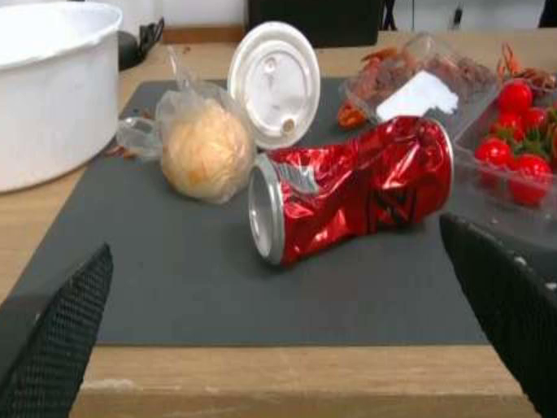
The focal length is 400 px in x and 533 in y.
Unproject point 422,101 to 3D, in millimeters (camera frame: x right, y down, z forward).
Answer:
(147, -83, 427)

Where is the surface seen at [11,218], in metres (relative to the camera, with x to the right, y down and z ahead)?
(-0.218, 0.006, 0.304)

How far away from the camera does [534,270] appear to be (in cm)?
9.1

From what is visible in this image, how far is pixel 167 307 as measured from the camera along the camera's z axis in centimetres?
23.8

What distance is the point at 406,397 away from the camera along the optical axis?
8.03 inches

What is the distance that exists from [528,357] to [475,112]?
34.0 cm

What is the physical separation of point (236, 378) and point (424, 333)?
0.355 feet

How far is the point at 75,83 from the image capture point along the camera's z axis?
32.5 cm

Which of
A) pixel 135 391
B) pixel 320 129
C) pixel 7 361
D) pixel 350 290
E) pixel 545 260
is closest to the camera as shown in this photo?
pixel 7 361

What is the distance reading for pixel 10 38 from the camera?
43.5cm

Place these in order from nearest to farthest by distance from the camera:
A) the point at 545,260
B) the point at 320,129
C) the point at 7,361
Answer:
the point at 7,361, the point at 545,260, the point at 320,129

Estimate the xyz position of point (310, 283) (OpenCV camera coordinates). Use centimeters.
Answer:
(1.9, 3.6, 25.8)

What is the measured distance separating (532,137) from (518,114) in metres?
0.027

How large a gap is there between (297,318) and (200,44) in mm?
564

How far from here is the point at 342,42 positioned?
2.278ft

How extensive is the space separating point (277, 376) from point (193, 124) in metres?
0.176

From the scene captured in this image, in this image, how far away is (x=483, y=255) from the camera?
0.347 feet

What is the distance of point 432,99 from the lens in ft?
1.417

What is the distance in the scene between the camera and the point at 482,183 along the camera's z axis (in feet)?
1.085

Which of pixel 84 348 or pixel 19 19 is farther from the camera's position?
pixel 19 19

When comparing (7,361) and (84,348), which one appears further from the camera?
(84,348)

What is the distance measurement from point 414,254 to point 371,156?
58 mm

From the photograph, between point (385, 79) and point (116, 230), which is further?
point (385, 79)
